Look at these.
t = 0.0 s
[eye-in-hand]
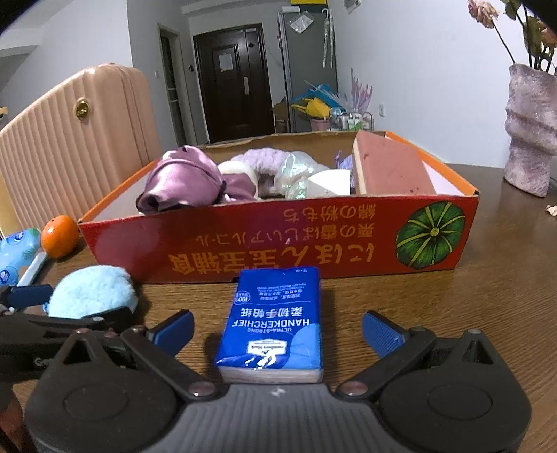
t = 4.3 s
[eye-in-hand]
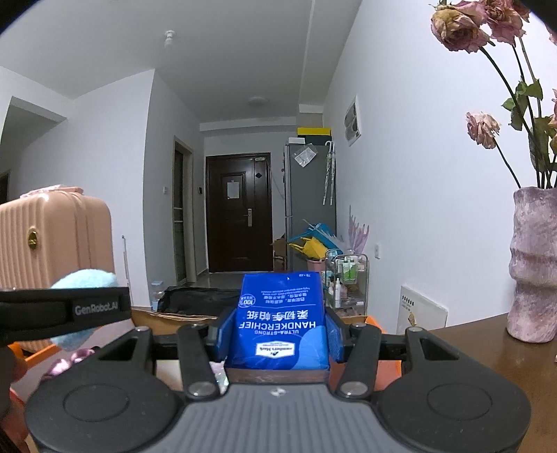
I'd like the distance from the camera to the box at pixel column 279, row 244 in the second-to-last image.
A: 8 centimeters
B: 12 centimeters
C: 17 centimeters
C
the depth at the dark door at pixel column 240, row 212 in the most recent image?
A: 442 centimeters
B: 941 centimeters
A
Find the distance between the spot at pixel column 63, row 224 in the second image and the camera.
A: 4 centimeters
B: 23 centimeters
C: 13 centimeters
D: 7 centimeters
B
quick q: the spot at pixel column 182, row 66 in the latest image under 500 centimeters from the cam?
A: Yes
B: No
A
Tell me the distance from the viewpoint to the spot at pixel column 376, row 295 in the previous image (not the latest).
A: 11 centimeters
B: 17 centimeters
B
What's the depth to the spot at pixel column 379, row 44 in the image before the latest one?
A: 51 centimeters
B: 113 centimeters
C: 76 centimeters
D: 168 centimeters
B
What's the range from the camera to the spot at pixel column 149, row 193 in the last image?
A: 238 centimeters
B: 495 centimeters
A
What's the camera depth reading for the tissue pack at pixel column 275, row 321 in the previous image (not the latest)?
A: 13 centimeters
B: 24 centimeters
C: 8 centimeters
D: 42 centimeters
A
